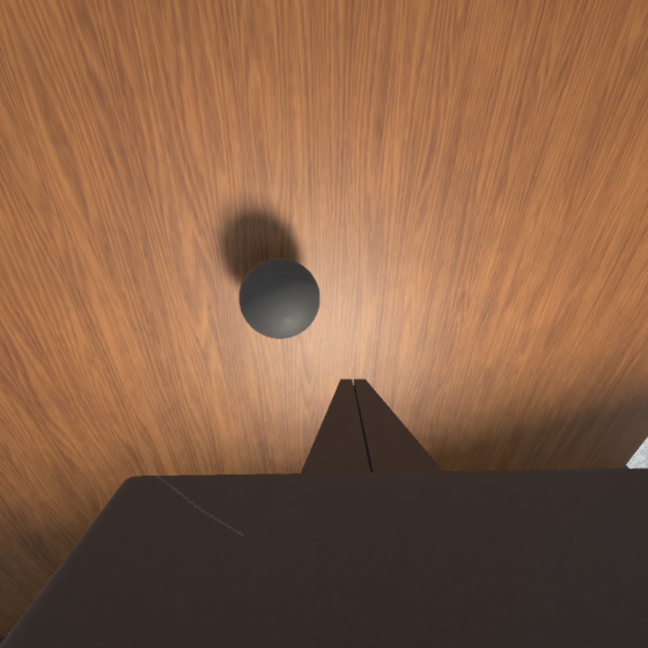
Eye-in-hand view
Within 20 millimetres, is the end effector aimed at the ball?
No
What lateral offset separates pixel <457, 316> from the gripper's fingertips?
Right: 139 millimetres
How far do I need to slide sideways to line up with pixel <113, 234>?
Left: 170 millimetres
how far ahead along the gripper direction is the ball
127 millimetres
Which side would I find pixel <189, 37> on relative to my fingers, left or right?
Left
